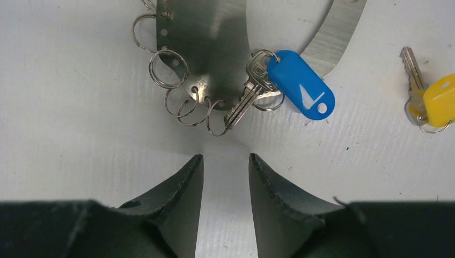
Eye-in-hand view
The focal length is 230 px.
Input: The spot occupied by the blue tag at (293, 75) is where the yellow-headed key at (440, 94) needs to end up; what move in the camera's left/right, up/down and forward/back directions gets it there? No need to be exact.
Output: 9 cm left, 1 cm up, 0 cm forward
Input: Is the blue tag narrower than a width of 1 cm?
Output: nope
